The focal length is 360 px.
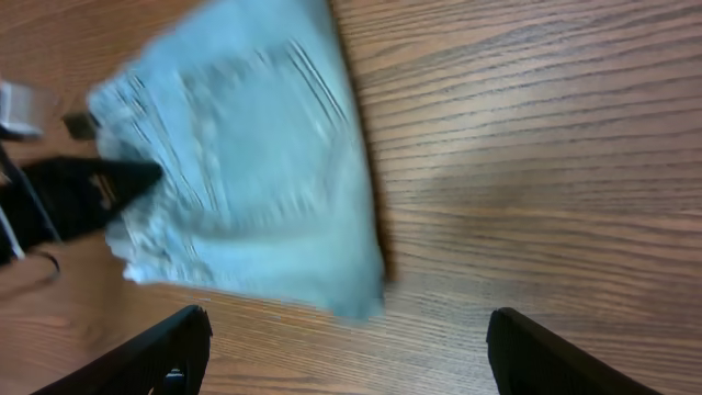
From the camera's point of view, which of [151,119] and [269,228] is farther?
[151,119]

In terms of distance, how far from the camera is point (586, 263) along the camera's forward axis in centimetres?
23.2

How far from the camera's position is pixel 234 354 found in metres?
0.362

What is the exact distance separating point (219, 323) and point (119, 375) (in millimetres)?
332

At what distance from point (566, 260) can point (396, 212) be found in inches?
4.72

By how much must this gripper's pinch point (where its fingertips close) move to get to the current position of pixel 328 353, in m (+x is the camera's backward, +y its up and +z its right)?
(-0.224, -0.107, -0.017)

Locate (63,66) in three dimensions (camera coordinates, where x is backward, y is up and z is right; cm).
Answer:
(-40.2, 14.8, -32.5)

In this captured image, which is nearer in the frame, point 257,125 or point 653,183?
point 653,183

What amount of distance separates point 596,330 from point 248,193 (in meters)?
0.282

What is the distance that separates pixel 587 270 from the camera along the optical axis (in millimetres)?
233

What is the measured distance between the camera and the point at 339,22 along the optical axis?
274 mm

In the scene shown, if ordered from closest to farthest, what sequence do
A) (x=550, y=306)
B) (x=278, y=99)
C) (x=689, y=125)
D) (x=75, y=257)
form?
(x=689, y=125) → (x=550, y=306) → (x=278, y=99) → (x=75, y=257)

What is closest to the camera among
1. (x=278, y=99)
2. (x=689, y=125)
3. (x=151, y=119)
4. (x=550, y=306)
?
(x=689, y=125)

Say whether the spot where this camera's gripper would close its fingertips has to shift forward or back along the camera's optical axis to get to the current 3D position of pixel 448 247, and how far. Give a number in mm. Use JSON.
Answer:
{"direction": "forward", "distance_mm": 171}

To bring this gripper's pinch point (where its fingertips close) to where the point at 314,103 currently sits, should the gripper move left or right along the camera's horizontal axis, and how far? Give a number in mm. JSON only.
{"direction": "left", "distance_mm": 26}

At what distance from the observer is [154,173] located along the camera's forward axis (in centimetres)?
34.0

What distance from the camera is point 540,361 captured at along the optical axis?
2.74 inches

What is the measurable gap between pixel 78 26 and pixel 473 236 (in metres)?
0.458

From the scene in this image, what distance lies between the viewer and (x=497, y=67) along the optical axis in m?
0.237

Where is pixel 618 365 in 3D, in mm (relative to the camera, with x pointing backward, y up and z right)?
(-233, -113, 179)

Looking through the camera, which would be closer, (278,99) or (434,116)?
(434,116)

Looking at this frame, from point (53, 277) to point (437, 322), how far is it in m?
0.497

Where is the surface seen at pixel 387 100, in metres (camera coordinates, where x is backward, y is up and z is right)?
(-0.268, 0.072, 0.030)

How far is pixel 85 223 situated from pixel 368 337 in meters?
0.248

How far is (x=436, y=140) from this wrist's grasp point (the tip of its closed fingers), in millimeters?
191

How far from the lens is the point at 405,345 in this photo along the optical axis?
0.949ft

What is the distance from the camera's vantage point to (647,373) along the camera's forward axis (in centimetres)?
22.8
